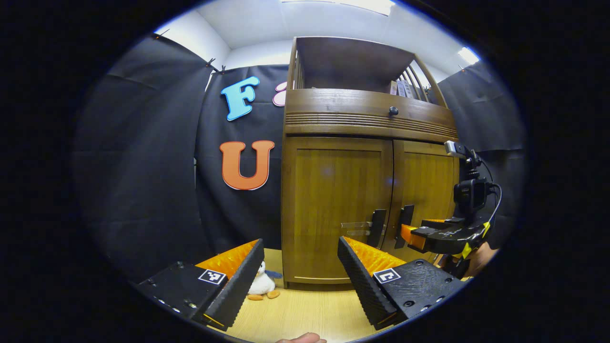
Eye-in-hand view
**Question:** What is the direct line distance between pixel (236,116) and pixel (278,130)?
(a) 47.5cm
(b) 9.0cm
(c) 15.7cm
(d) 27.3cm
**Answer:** (d) 27.3cm

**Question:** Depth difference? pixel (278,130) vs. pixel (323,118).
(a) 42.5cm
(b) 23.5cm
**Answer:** (a) 42.5cm

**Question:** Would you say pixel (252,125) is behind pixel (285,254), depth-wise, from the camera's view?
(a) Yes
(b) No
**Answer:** (a) Yes

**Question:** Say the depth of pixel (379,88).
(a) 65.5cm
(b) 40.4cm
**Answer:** (a) 65.5cm

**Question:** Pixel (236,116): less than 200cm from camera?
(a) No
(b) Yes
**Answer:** (b) Yes

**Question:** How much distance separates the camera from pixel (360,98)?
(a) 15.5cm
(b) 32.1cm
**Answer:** (b) 32.1cm

